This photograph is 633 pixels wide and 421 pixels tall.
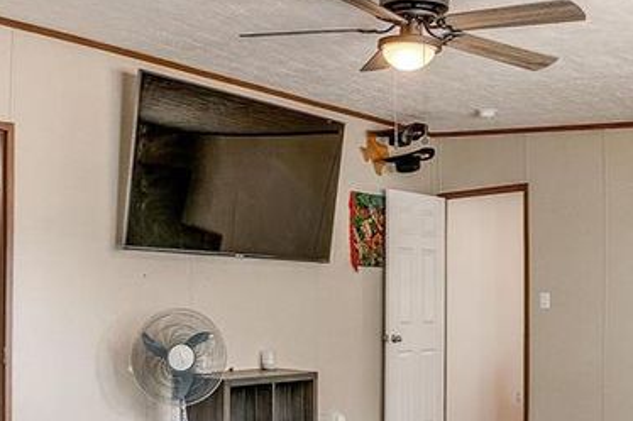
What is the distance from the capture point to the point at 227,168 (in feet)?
15.3

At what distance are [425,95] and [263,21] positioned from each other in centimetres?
168

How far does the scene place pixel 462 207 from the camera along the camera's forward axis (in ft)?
22.8

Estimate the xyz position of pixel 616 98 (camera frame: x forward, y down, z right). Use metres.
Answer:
(5.15, -0.67, 1.86)

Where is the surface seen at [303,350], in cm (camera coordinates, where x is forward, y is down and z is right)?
(527, 98, -9)

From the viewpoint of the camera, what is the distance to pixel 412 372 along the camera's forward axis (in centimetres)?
598

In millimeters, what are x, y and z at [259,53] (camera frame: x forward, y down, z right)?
(4302, -837, -320)

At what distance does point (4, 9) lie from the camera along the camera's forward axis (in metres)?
3.67

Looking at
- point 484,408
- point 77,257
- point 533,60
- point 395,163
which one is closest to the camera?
point 533,60

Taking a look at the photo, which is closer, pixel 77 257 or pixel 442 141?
pixel 77 257

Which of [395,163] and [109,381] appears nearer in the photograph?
[109,381]

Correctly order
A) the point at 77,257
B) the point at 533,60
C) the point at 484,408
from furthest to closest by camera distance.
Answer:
the point at 484,408 > the point at 77,257 > the point at 533,60

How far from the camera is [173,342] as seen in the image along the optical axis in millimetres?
4059

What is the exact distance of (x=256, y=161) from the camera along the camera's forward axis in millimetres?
4816

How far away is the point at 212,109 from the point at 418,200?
2.19 m

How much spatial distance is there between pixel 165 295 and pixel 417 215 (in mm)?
2411

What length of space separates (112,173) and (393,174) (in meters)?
2.57

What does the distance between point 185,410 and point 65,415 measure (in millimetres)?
724

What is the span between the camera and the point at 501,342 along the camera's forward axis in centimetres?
736

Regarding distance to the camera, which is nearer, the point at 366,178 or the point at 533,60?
the point at 533,60

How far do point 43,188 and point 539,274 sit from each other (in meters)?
3.74

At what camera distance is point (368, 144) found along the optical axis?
5.41 meters

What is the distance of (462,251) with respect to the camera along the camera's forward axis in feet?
22.7
